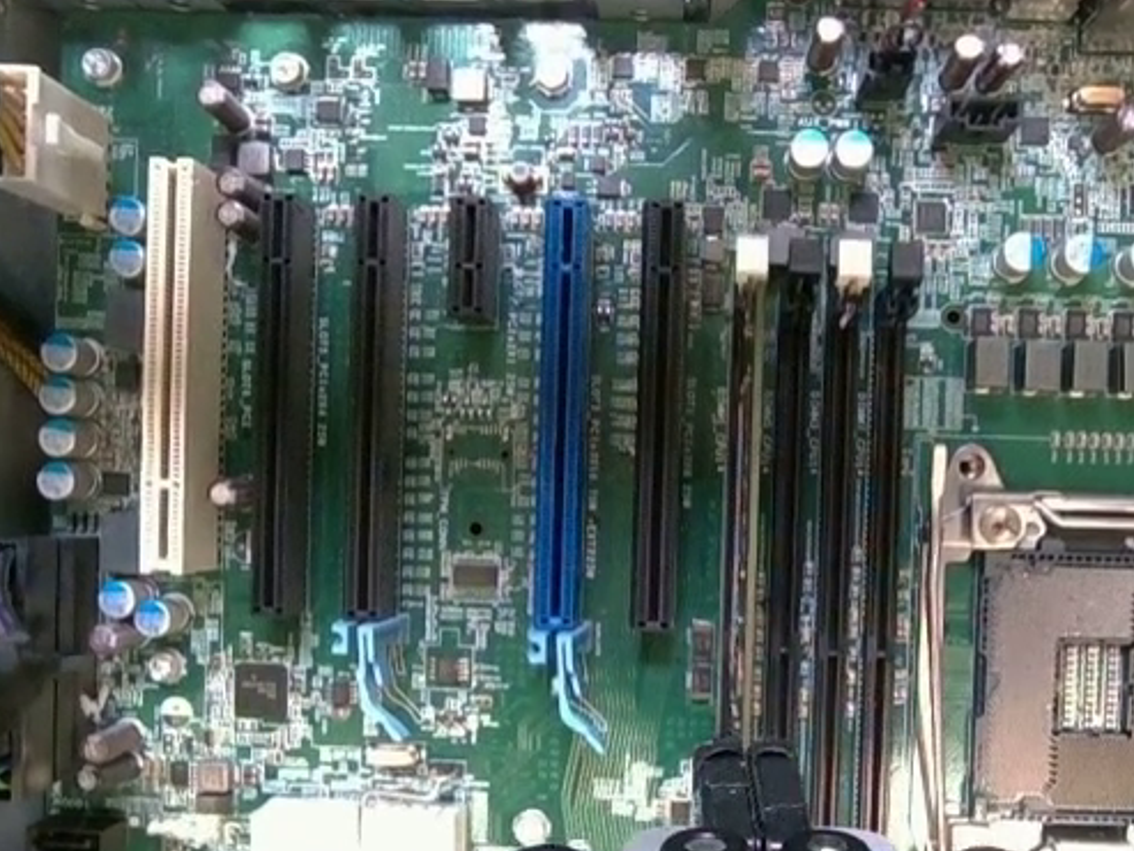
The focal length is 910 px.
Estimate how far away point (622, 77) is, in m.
0.198
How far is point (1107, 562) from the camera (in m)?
0.194
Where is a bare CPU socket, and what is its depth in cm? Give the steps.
Pixel: (1091, 656)
Opposite edges: (1088, 818), (1098, 556)
Apparent size = sqrt((1098 - 1088)^2 + (818 - 556)^2) = 262 px
Actual size: about 5.7 cm
Depth = focal length * actual size / apparent size = 910 * 5.7 / 262 = 19.8 cm
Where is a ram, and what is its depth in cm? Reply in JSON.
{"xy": [741, 509], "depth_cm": 19.7}
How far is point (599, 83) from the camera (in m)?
0.199
